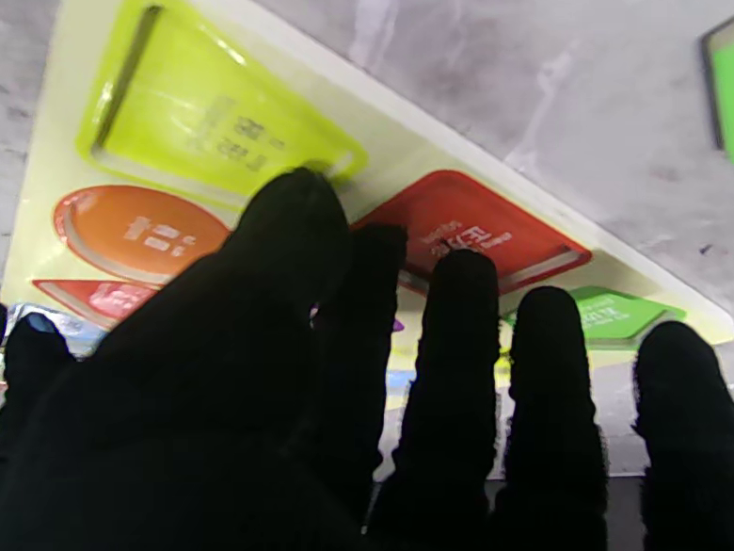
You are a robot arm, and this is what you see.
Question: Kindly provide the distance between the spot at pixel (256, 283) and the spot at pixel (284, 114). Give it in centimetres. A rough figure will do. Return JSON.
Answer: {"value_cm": 4}

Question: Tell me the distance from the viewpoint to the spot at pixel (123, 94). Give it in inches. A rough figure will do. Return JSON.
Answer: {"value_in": 4}

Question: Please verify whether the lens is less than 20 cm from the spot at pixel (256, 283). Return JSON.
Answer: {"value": true}

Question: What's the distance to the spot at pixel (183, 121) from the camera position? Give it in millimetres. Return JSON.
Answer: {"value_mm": 100}

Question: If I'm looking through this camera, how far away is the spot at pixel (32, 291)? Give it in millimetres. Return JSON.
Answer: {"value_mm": 183}

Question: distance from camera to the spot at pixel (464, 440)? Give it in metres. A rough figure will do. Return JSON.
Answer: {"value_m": 0.12}

